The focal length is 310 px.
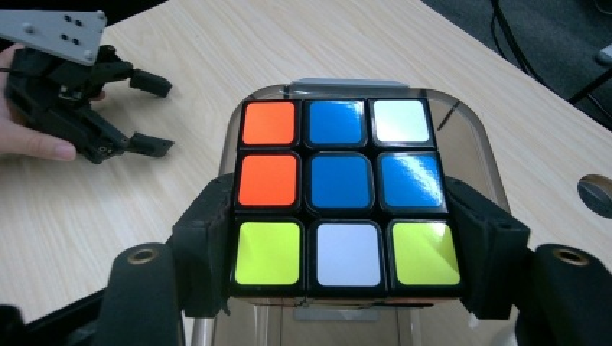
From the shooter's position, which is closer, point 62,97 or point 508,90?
point 62,97

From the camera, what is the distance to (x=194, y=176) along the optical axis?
0.325 m

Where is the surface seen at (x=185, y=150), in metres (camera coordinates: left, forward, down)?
(0.130, 0.339, -0.024)

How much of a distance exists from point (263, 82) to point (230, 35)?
0.096 metres

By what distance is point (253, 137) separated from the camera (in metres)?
0.085

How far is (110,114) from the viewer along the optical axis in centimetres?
35.8

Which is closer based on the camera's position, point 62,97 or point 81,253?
point 62,97

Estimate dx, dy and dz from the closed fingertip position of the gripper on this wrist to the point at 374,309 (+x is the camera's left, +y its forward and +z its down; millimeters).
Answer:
(-51, 157, 111)

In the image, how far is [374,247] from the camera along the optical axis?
0.240ft

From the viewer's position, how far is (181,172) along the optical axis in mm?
327

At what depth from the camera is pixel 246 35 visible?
0.418 meters

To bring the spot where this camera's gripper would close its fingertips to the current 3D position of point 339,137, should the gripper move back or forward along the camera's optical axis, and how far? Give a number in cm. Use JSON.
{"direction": "back", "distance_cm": 2.7}

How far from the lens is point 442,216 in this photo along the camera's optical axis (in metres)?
0.078

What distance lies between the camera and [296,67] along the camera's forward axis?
39.4 centimetres

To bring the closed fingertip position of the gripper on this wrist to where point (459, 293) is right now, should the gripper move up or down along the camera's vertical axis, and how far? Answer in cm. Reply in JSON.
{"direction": "down", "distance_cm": 2.1}

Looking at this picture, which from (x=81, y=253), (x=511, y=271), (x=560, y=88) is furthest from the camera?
(x=560, y=88)

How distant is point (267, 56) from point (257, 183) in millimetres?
356

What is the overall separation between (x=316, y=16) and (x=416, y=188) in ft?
1.381

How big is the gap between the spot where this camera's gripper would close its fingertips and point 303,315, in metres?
0.192

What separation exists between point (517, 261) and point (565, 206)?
1.089 ft

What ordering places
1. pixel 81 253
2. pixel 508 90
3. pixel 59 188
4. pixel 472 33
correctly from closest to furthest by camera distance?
pixel 81 253 → pixel 59 188 → pixel 508 90 → pixel 472 33

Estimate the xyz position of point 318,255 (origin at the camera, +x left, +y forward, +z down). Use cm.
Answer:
(-0.3, 7.2, 1.9)

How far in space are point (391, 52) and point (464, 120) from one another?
0.240 m

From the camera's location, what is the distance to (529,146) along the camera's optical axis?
34.7 cm

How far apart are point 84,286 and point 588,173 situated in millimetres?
510

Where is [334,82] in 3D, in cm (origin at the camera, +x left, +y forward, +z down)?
(-2.1, 22.4, -6.4)

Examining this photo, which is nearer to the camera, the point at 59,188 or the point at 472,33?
the point at 59,188
